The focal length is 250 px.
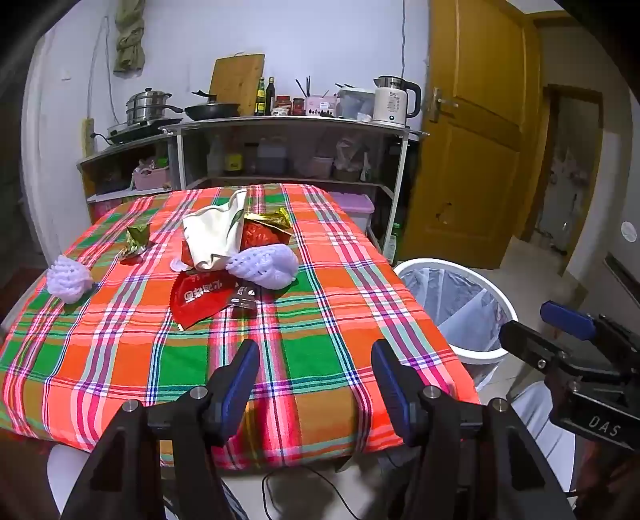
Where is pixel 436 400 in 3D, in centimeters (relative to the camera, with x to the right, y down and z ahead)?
(4.1, 4.1, 7.0)

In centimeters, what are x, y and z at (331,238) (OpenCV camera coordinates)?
(2.2, -6.3, 37.3)

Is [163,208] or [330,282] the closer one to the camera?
[330,282]

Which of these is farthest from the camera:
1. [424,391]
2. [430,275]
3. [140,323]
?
[430,275]

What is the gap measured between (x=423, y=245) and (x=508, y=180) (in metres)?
0.71

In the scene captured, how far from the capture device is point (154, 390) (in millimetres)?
147

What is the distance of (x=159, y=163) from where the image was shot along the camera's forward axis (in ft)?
2.92

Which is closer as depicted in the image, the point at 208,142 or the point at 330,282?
the point at 330,282

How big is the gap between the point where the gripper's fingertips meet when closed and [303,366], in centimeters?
6.7

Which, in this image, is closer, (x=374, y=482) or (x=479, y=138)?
(x=374, y=482)

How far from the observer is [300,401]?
6.32 inches

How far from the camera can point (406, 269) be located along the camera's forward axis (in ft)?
1.37

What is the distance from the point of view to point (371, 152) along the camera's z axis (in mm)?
1226

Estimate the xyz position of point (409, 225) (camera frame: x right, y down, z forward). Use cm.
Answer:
(48.8, -29.0, 122.4)

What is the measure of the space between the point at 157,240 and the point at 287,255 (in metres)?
0.25

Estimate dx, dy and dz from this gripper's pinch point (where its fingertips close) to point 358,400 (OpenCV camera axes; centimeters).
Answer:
(3.0, 5.4, 3.3)

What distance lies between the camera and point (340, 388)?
171 mm

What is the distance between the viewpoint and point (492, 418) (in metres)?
0.06

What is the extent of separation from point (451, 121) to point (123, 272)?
1356 millimetres

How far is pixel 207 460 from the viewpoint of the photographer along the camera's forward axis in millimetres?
47

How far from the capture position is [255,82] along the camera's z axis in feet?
3.27

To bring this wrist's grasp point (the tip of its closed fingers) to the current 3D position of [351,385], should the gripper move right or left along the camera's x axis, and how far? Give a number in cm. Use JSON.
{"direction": "right", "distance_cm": 2.6}

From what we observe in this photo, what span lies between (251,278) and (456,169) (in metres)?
1.26

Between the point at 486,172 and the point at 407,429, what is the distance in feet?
4.82

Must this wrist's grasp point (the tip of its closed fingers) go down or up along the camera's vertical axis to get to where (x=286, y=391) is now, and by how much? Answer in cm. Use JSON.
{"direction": "down", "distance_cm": 4.7}

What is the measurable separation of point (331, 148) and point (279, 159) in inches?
12.43

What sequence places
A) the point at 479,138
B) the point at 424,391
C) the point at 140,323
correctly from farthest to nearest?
the point at 479,138 > the point at 140,323 > the point at 424,391
